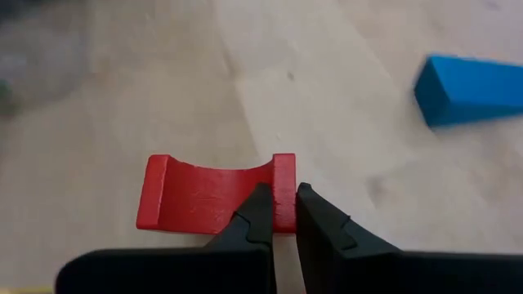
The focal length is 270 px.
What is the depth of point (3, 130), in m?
0.21
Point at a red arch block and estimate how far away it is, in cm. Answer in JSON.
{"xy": [214, 193], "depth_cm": 11.3}
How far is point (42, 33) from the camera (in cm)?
26.7
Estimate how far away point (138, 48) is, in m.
0.22
